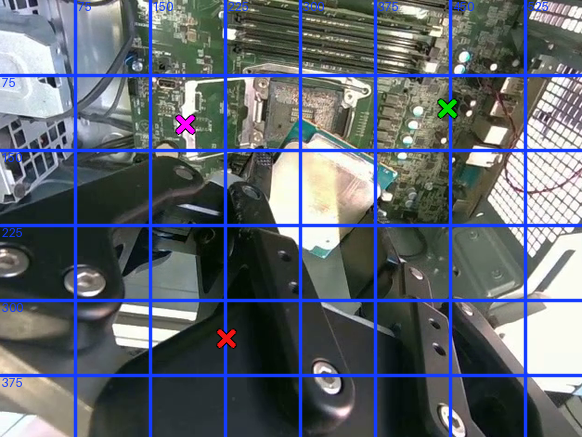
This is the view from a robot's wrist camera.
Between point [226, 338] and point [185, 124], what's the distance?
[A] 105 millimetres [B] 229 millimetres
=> [B] 229 millimetres
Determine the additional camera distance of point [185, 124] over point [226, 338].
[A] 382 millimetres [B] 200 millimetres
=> [B] 200 millimetres
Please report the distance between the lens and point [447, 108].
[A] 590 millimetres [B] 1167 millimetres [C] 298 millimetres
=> [C] 298 millimetres
